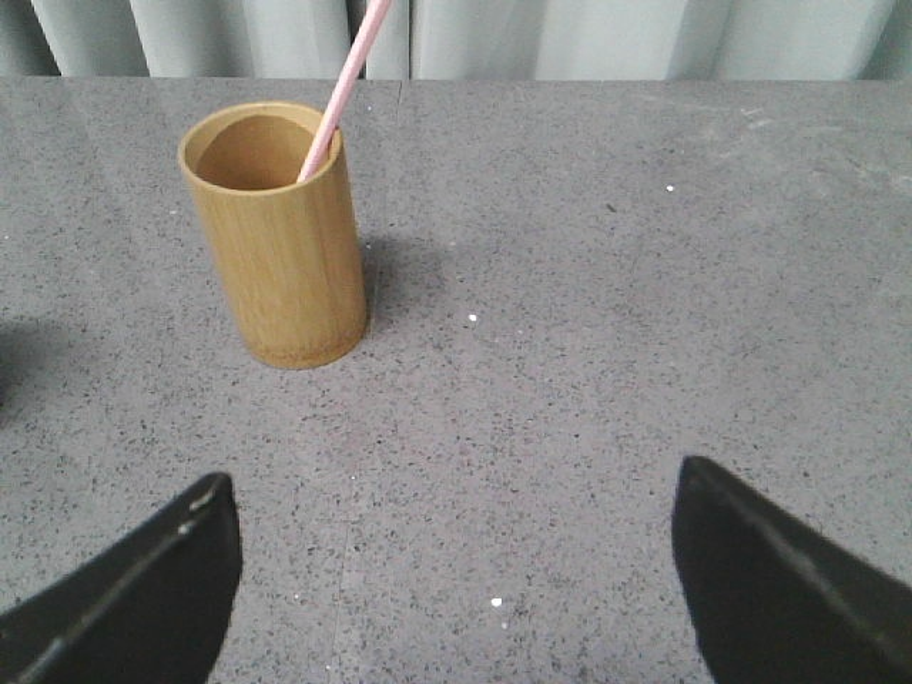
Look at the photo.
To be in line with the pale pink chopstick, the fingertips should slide 55 millimeters to the left.
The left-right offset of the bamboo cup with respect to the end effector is 85 millimeters to the left.
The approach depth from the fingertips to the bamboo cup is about 225 millimeters.
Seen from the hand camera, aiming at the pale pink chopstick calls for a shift up.
